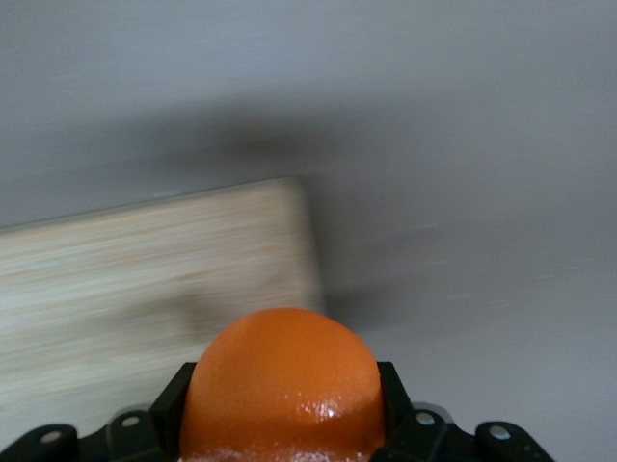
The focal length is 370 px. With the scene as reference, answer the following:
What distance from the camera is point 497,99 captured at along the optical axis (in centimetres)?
18.6

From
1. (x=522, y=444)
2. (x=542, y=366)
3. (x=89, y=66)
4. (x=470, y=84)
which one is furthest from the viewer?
(x=542, y=366)

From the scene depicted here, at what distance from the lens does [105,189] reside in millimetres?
173

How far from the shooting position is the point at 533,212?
213 millimetres

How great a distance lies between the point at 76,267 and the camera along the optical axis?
0.560 feet

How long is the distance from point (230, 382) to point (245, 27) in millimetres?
141

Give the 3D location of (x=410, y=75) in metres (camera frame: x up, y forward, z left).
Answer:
(0.075, 0.175, -0.047)

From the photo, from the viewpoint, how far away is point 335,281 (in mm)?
210

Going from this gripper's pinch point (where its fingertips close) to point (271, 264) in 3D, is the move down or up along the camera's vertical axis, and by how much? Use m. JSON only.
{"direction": "up", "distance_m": 0.048}

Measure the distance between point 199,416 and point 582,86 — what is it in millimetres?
232

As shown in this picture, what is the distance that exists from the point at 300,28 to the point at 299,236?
96 millimetres

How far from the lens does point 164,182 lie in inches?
6.95

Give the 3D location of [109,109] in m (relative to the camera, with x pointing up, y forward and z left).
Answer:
(0.055, 0.162, 0.088)

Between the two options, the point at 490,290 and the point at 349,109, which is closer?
the point at 349,109

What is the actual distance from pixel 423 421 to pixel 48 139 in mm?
185

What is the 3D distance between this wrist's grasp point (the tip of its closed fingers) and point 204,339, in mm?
55

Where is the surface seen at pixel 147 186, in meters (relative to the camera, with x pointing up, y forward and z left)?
(0.023, 0.176, 0.078)

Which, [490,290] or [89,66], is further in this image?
[490,290]

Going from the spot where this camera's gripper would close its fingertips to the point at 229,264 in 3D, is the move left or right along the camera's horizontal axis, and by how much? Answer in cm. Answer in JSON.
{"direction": "left", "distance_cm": 2.9}

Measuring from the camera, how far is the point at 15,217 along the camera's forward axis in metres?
0.172

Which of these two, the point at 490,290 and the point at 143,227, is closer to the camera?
the point at 143,227

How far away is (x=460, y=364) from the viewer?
24.8cm

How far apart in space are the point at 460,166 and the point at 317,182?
0.251 feet

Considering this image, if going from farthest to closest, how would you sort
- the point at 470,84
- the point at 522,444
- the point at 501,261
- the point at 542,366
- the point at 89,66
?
1. the point at 542,366
2. the point at 501,261
3. the point at 470,84
4. the point at 89,66
5. the point at 522,444

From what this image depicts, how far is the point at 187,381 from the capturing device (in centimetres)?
13.7

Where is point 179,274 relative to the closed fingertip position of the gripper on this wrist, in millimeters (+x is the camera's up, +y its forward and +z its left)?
(43, 15, 53)

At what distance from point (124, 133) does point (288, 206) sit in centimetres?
8.0
